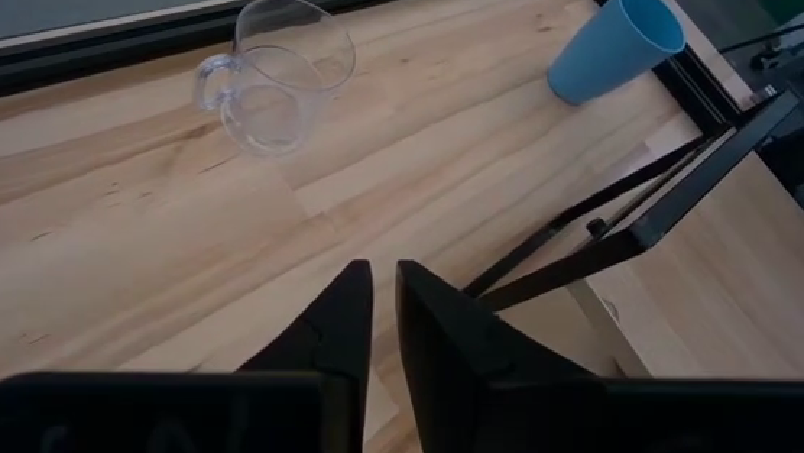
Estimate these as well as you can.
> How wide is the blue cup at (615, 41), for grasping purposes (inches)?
~2.6 inches
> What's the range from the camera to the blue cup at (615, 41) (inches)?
~16.5 inches
